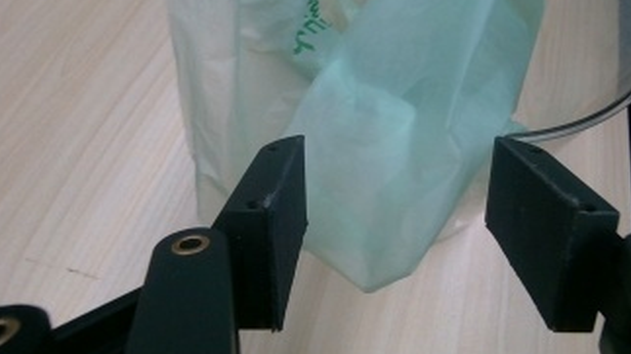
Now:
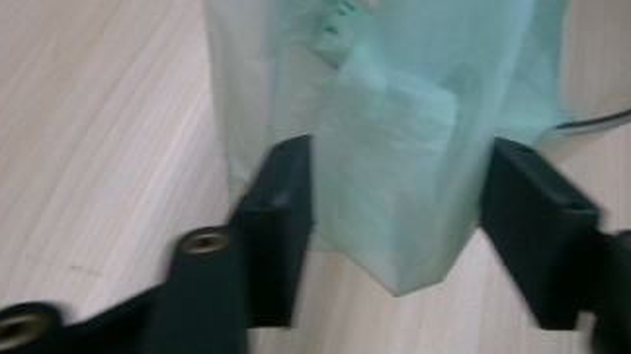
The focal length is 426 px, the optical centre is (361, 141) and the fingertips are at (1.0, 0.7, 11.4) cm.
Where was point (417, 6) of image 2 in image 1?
[385, 27]
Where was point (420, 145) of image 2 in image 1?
[384, 152]
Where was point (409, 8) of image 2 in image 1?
[379, 29]
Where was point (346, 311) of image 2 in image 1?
[330, 318]
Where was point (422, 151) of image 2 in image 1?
[386, 158]
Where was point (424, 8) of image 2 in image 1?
[392, 29]
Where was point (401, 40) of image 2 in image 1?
[369, 56]
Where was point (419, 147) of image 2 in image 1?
[382, 154]
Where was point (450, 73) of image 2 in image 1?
[412, 86]
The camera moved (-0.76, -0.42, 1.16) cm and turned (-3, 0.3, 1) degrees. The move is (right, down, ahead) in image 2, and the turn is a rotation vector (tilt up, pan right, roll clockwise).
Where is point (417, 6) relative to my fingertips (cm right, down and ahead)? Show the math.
Same point in image 1: (385, 27)
Lens distortion: small
Corrected for the turn = (385, 27) rotated by (3, -0.3, -1) degrees = (381, 2)
Shift in x = 381 - 417 = -36 px
Pixels from centre = 381 - 361 = 20 px
Depth = (focal length × move right - pixels from centre × move ahead) / shift = (426 × (-0.76) - 20 × 1.16) / (-36) = (-323.76 - 23.2) / (-36) = -346.96 / (-36) = 9.6 cm
Right of the camera = (x - centre x) × depth / focal length = (417 - 361) × 9.6 / 426 = 1.3 cm
Down from the camera = (y - centre y) × depth / focal length = (6 - 141) × 9.6 / 426 = -3.0 cm
From the fingertips = (right, down, depth) - fingertips = (1.3, -3.0, 9.6) - (1.0, 0.7, 11.4) = (0.3, -3.7, -1.8) cm
Would closing now pinch that exact spot? no
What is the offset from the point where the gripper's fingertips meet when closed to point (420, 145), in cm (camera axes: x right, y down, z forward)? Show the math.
Same point in image 1: (384, 152)
Lens distortion: small
Corrected for the turn = (384, 152) rotated by (3, -0.3, -1) degrees = (382, 129)
Shift in x = 382 - 420 = -38 px
Pixels from centre = 382 - 361 = 21 px
Depth = (focal length × move right - pixels from centre × move ahead) / shift = (426 × (-0.76) - 21 × 1.16) / (-38) = (-323.76 - 24.36) / (-38) = -348.12 / (-38) = 9.2 cm
Right of the camera = (x - centre x) × depth / focal length = (420 - 361) × 9.2 / 426 = 1.3 cm
Down from the camera = (y - centre y) × depth / focal length = (145 - 141) × 9.2 / 426 = 0.1 cm
From the fingertips = (right, down, depth) - fingertips = (1.3, 0.1, 9.2) - (1.0, 0.7, 11.4) = (0.3, -0.6, -2.2) cm
Would closing now pinch that exact spot? maybe
